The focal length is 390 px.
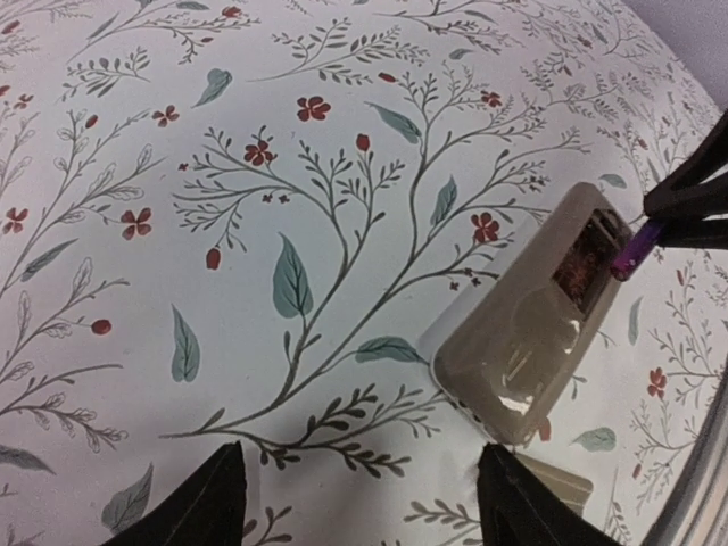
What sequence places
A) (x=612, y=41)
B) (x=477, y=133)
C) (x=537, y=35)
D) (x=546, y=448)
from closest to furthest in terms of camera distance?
(x=546, y=448)
(x=477, y=133)
(x=537, y=35)
(x=612, y=41)

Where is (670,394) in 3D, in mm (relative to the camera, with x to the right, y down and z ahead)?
(173, 71, 162)

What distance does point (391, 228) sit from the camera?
15.6cm

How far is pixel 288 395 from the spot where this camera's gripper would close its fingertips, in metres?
0.041

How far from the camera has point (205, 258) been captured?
5.31 inches

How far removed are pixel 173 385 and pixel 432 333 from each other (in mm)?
96

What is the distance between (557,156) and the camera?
7.77 inches

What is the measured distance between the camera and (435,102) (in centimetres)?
18.8

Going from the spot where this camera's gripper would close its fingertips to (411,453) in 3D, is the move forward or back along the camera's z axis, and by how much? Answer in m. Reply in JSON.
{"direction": "forward", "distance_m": 0.033}

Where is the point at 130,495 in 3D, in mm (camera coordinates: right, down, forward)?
(-79, 77, 100)

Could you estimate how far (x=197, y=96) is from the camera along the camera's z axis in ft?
0.522

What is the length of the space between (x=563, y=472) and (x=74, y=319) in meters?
0.204

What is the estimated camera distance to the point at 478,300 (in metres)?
0.153

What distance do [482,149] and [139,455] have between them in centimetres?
20.0

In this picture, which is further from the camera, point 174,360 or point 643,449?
point 643,449

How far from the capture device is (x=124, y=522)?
0.096 meters

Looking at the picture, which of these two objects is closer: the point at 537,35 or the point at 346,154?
the point at 346,154

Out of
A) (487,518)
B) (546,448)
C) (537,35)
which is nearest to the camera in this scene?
(487,518)

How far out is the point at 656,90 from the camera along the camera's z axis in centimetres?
28.2

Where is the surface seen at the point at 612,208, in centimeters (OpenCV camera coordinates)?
(12.6, -3.0, 16.5)

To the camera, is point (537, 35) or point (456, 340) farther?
point (537, 35)

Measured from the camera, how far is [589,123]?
220mm

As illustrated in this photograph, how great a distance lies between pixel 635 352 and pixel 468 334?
0.372 feet

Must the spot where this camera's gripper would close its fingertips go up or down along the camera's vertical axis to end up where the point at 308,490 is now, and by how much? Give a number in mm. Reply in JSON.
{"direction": "down", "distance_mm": 23}

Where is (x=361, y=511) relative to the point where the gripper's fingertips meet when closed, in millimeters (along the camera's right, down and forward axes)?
(0, 32, 22)

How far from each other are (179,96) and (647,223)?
215 millimetres

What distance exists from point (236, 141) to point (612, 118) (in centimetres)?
25.8
